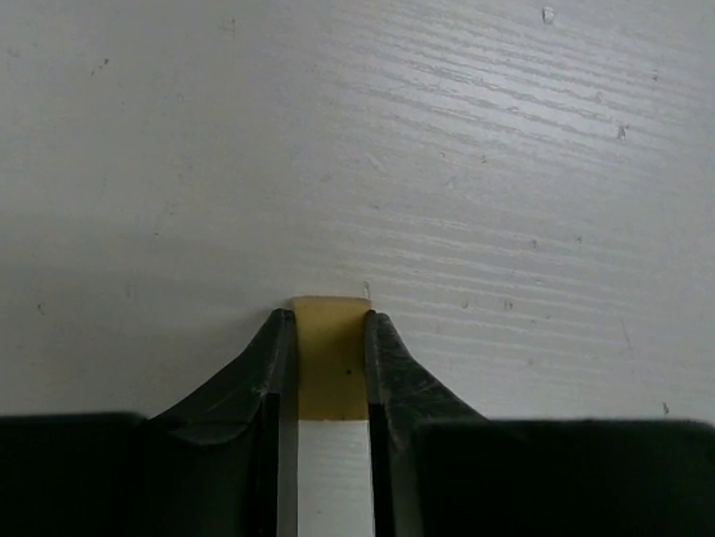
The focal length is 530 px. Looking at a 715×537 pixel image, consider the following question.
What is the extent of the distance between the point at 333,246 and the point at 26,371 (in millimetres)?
92

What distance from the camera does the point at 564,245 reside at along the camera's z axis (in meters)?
0.158

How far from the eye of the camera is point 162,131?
142mm

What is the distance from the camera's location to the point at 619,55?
152mm

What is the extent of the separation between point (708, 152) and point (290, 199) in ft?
0.416

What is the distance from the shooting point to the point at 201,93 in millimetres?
142

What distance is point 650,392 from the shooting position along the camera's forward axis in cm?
16.8

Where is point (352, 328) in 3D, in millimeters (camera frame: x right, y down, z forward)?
(-1, 14, 126)

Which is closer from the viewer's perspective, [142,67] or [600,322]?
[142,67]

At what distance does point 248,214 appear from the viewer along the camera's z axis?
5.79 inches

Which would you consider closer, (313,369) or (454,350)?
(313,369)

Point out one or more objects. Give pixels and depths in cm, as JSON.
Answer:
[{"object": "tan-tipped stick", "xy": [332, 356], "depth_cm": 10.7}]

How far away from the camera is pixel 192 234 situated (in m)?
0.146

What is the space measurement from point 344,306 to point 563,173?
7.6 centimetres

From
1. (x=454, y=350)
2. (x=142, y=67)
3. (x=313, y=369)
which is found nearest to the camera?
(x=313, y=369)

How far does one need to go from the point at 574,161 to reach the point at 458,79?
4.2 cm

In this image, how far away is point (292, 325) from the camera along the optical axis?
0.132 m

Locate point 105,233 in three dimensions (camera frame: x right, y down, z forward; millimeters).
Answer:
(-68, -10, 144)
